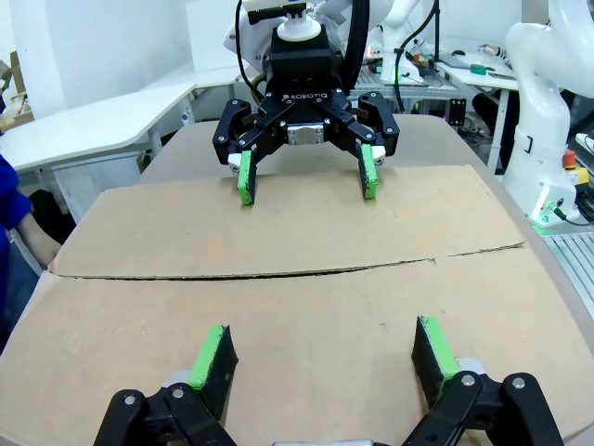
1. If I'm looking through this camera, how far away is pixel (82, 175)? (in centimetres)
~149.4 cm
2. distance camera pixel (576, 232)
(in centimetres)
~54.1 cm
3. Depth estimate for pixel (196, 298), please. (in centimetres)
~18.5 cm
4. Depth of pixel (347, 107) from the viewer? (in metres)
~0.278 m
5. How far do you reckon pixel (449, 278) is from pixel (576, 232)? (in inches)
~24.5 in
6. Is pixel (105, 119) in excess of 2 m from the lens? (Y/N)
N
